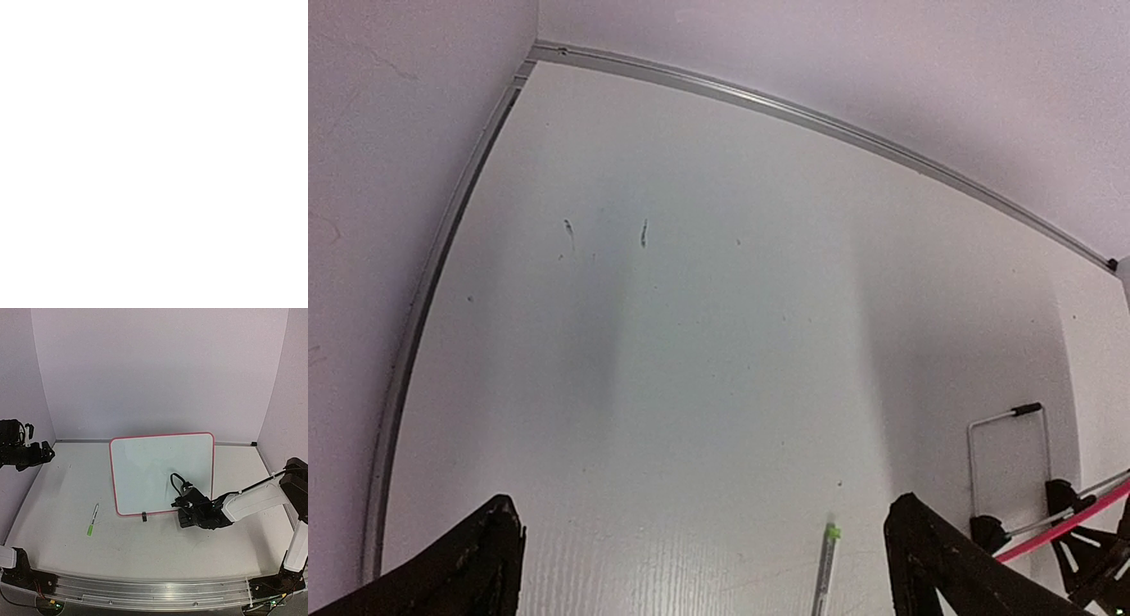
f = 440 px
| closer to camera (the metal rail at column 822, row 122 vs the spot at column 405, row 448) | spot at column 405, row 448 |
| lens-to-spot at column 862, row 83 distance (mm) | 457 |
| deeper of the spot at column 1020, row 255 and the spot at column 507, row 420 | spot at column 1020, row 255 |
| more distant: the spot at column 968, row 292 or the spot at column 349, row 499 | spot at column 968, row 292 |
| distance between the spot at column 349, row 499 and the metal rail at column 822, row 122 (mm) | 585 |
| distance from camera to the spot at column 415, row 192 (mm) | 261 |
